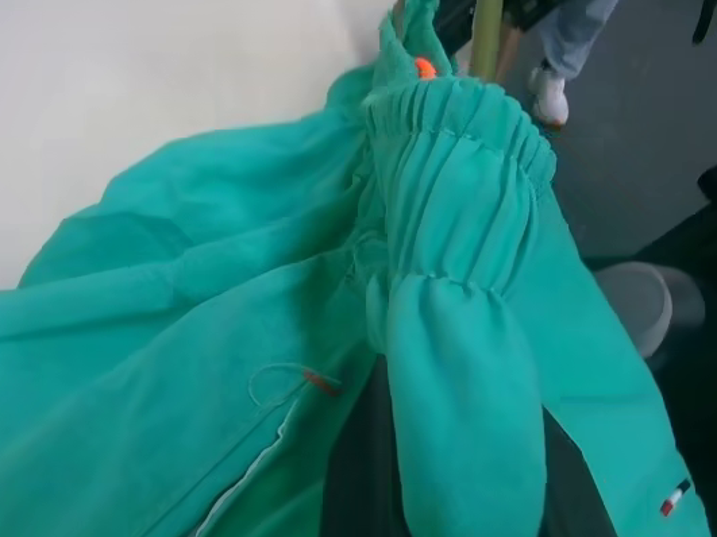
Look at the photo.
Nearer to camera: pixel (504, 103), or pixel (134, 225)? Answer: pixel (504, 103)
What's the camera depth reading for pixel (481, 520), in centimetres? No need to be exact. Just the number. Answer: 6
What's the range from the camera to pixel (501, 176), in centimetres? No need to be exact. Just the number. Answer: 8
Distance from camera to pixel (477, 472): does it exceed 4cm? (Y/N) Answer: Y
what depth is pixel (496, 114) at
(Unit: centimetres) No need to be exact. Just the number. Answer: 8
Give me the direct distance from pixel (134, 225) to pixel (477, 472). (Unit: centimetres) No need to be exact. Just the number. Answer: 19
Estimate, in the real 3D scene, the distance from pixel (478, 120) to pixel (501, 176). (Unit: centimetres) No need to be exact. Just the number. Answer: 1
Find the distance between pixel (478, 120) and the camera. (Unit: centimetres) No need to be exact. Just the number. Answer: 8
